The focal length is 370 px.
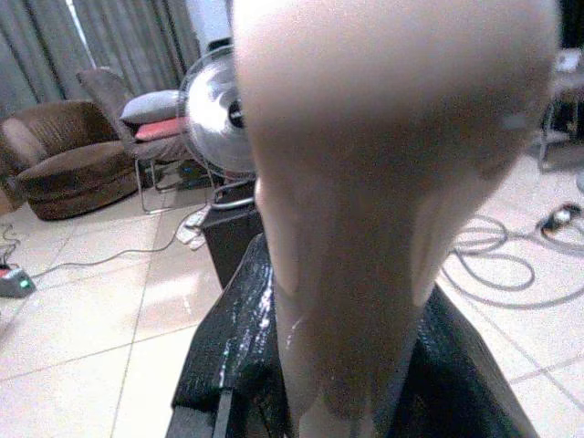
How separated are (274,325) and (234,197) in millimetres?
1232

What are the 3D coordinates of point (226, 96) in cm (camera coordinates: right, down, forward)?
(-21.2, -38.6, 114.5)

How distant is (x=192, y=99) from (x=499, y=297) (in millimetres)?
1092

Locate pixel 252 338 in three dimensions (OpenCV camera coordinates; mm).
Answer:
(-7, 19, 60)

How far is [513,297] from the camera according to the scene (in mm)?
1047

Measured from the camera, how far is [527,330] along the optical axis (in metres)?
0.945

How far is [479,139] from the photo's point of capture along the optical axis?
56 millimetres

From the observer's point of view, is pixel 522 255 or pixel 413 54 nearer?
pixel 413 54

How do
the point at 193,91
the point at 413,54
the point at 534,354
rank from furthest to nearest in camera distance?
the point at 193,91
the point at 534,354
the point at 413,54

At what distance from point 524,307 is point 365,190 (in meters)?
1.164

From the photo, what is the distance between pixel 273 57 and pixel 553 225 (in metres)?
1.525

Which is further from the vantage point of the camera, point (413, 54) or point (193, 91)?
point (193, 91)

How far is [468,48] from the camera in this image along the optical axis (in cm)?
5.2

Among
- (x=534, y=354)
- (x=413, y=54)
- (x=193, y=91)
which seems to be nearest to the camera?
(x=413, y=54)

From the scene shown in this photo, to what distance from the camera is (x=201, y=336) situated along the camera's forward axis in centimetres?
6.8

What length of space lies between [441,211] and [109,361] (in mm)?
1263

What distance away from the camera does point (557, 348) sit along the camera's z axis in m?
0.892

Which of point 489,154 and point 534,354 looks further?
point 534,354

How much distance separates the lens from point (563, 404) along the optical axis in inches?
30.97

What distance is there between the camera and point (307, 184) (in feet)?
0.188

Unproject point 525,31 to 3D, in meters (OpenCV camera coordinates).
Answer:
(0.033, -0.027, 0.053)

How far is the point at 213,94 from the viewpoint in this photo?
1.144 m
